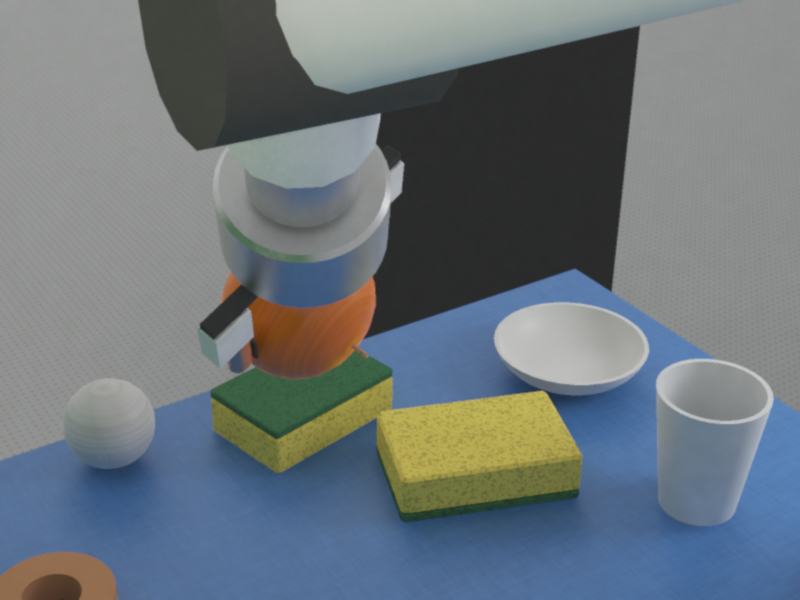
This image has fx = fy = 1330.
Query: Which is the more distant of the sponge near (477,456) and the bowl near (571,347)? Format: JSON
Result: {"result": "bowl"}
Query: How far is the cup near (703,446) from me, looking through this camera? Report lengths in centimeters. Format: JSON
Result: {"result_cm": 76.4}
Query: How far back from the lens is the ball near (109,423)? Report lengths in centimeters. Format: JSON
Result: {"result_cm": 81.0}
